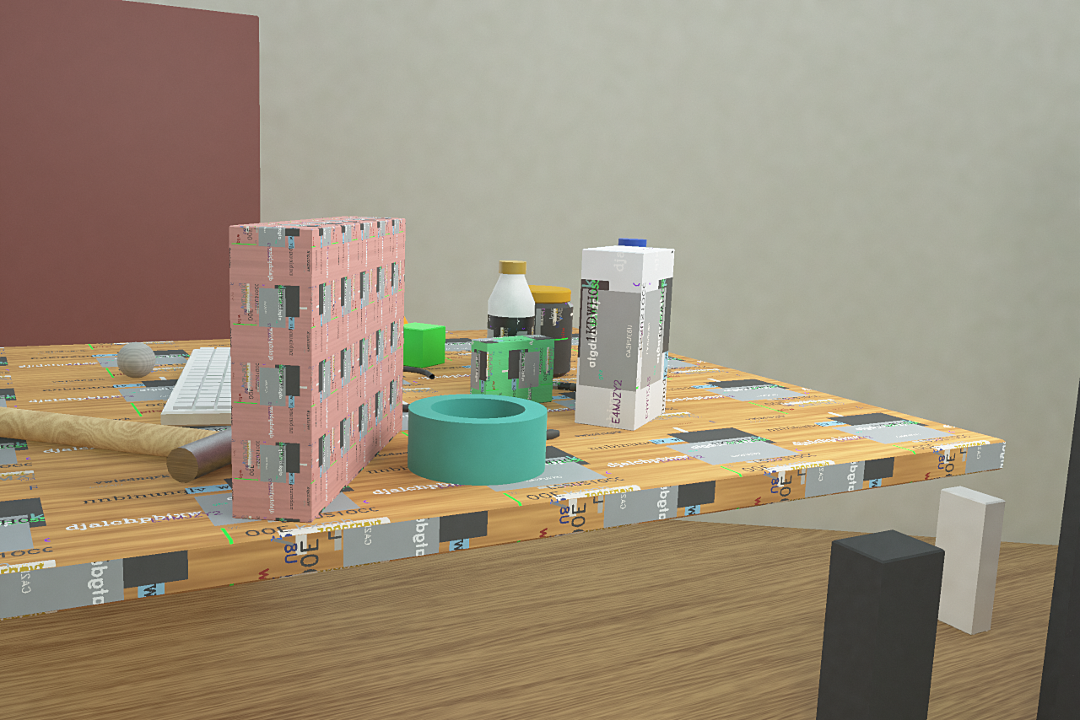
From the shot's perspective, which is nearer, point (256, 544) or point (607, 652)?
point (256, 544)

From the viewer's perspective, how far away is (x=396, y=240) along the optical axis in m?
0.88

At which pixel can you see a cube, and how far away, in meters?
[423,345], 1.255 meters

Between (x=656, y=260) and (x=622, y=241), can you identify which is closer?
(x=656, y=260)

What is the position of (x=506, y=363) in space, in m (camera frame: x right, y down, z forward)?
(-0.034, 0.004, 1.044)

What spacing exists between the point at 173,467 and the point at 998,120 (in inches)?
123.28

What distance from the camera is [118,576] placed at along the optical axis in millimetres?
605

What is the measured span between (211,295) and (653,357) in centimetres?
204.5

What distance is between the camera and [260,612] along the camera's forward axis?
2.65 metres

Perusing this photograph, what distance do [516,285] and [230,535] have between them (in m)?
0.53

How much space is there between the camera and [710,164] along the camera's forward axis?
3338 mm

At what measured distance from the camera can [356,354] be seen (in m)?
0.77

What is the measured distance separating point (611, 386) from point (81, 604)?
0.52m

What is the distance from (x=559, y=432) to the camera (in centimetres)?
92.6

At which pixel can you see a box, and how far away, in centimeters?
(312, 358), 65.6 centimeters

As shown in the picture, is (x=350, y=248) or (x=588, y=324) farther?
(x=588, y=324)

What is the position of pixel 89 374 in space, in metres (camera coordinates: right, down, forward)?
(-0.502, 0.016, 1.139)

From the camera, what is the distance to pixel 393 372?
2.931 feet

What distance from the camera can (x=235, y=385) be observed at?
2.172ft
